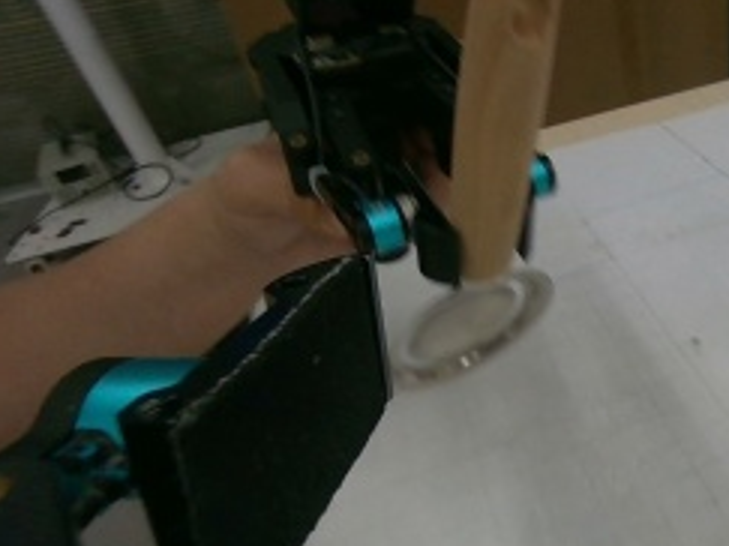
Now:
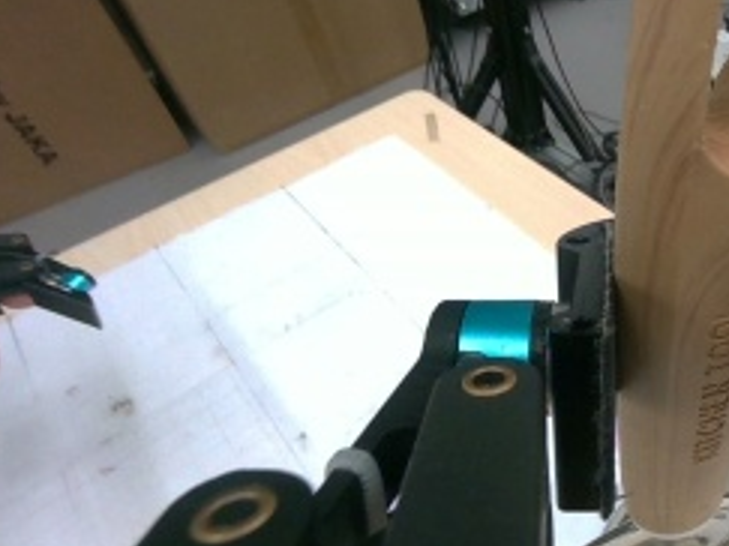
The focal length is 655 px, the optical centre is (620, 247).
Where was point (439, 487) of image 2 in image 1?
on the gripper
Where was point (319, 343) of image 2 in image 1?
[708, 256]
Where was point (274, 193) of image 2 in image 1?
[649, 126]
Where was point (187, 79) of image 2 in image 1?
hidden
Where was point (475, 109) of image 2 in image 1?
out of view
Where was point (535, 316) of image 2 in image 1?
on the gripper
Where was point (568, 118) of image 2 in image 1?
out of view
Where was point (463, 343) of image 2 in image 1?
moved
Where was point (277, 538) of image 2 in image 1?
on the gripper
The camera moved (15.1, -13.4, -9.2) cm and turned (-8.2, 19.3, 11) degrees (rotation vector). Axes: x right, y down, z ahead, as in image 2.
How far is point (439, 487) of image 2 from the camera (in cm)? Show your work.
Same point in image 1: it moves with the camera, so can't triangulate
Depth ≈ 5.5 cm
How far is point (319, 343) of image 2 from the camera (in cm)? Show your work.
Same point in image 1: (708, 256)
Lens distortion: small
With the camera's turn undone = (708, 256) rotated by (8.2, -19.3, -11) degrees = (477, 165)
Shift in y = 165 − 343 = -178 px
Pixels from centre = 165 − 247 = -82 px
Depth = (focal length × move down − pixels from centre × move ahead) / shift = (655 × (-13.4) − (-82) × (-9.2)) / (-178) = (-8777 − 754.4) / (-178) = -9531.4 / (-178) = 53.5 cm
